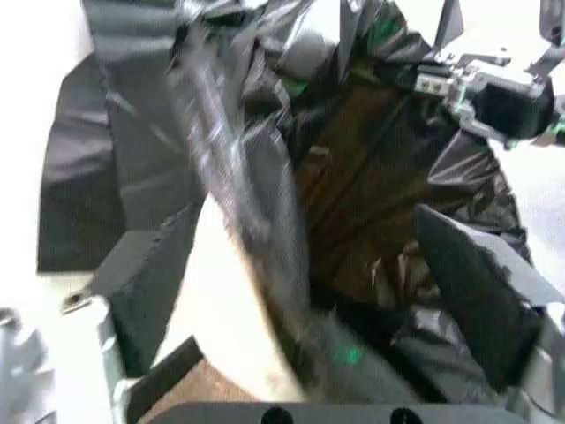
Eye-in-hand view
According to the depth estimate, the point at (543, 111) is 21.7 cm from the camera.
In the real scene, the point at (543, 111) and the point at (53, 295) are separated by 44.2 cm, point to point.
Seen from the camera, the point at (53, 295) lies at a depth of 27.5 cm.
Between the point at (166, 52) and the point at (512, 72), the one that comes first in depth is the point at (512, 72).
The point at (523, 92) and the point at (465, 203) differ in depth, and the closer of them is the point at (523, 92).
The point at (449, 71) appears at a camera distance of 24.2 cm.
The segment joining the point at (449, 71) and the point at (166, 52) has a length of 26.1 cm.
